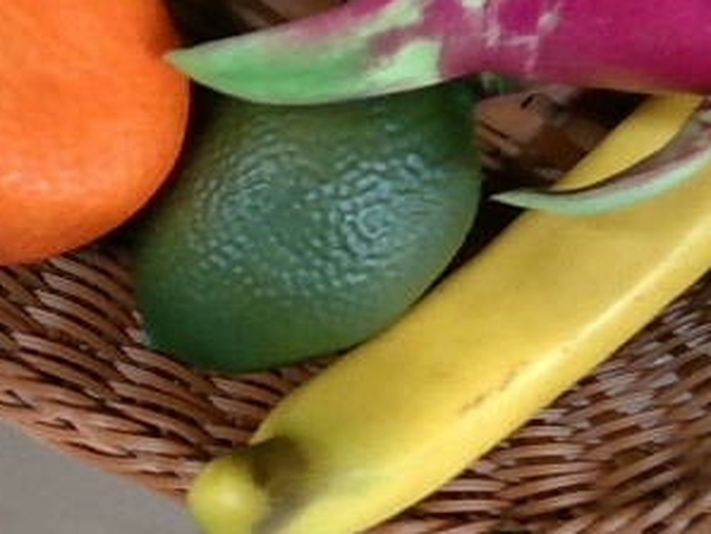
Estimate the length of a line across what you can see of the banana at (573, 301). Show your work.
Physical size ≈ 3.5 cm
Edge pixels: (513, 224), (613, 352)
Apparent size = √((613 − 513)² + (352 − 224)²) = 162 px
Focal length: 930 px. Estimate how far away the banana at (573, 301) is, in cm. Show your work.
Depth = focal length × physical size / apparent size = 930 × 3.5 / 162 = 20.1 cm
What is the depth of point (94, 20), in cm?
16.7
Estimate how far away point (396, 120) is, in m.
0.186
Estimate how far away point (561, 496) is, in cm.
21.7
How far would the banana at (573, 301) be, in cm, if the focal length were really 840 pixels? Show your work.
Depth = focal length × physical size / apparent size = 840 × 3.5 / 162 = 18.1 cm
